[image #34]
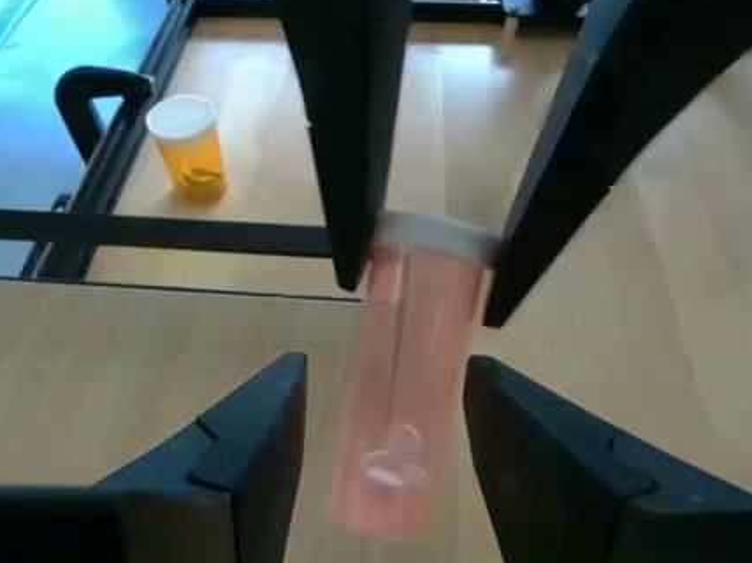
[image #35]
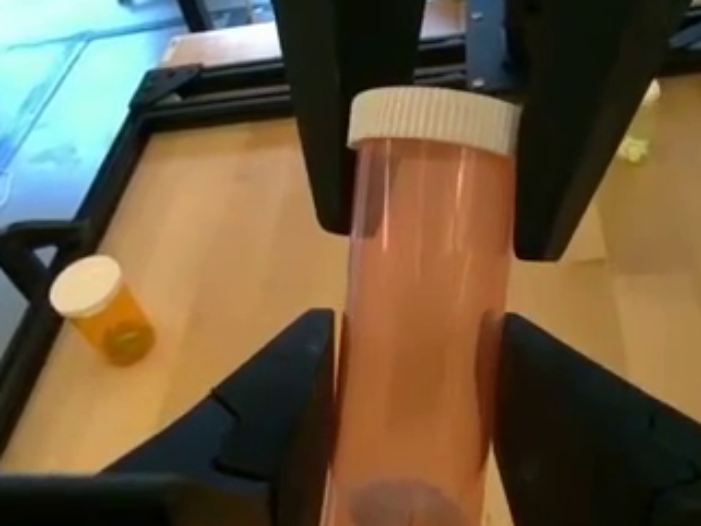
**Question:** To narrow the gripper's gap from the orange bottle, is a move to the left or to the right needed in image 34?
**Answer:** left

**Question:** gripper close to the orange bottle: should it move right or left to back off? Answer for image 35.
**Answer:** right

